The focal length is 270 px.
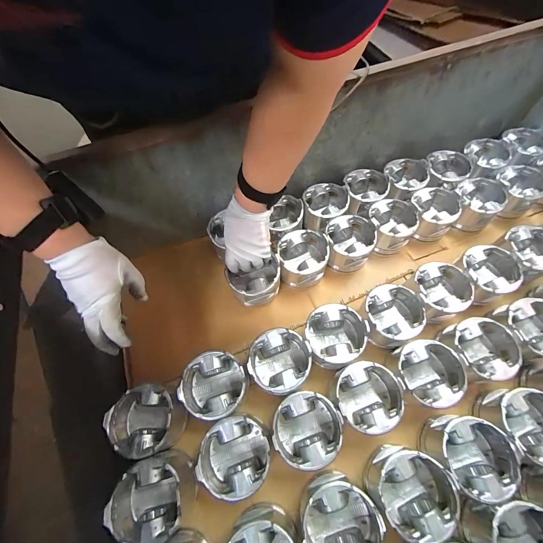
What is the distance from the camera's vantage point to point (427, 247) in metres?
0.637

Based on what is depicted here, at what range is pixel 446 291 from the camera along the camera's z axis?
0.541 m

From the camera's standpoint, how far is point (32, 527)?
0.267 meters

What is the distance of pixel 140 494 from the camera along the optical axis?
417 millimetres

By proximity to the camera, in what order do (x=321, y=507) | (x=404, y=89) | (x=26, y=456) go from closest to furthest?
1. (x=26, y=456)
2. (x=321, y=507)
3. (x=404, y=89)

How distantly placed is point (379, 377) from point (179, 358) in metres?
0.383

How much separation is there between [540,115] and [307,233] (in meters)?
0.666

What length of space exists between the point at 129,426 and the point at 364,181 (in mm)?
696

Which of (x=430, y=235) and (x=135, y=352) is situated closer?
(x=135, y=352)

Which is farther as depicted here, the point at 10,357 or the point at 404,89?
the point at 404,89

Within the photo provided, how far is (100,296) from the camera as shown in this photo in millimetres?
350

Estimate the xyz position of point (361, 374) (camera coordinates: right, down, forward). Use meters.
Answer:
(0.143, 0.165, 0.432)

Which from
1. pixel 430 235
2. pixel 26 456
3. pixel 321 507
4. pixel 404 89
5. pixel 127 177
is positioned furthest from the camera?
pixel 430 235

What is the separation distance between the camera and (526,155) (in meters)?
0.657

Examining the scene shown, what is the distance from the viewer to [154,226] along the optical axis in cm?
54.2

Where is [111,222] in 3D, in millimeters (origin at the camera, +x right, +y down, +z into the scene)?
(-289, -88, 489)

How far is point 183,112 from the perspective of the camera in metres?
0.397

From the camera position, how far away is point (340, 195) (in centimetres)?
62.4

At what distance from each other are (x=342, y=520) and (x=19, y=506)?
388 mm

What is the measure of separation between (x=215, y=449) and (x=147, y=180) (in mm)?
457

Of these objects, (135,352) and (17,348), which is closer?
(17,348)

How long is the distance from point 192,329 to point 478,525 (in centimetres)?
55.1

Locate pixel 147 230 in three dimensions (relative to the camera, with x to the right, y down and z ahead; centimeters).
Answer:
(-24.6, -8.2, 53.6)
